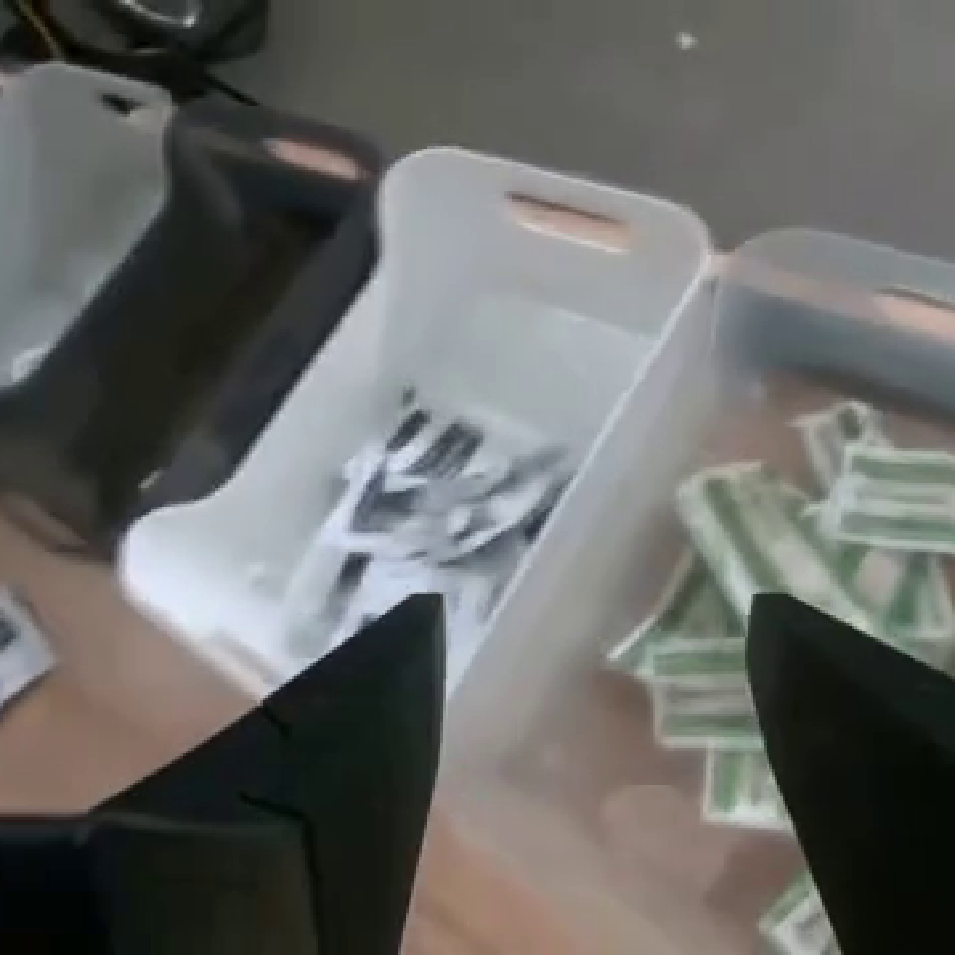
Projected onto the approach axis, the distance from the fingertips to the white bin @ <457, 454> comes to 225 mm.
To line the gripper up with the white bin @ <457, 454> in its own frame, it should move 38 mm left and 55 mm down.
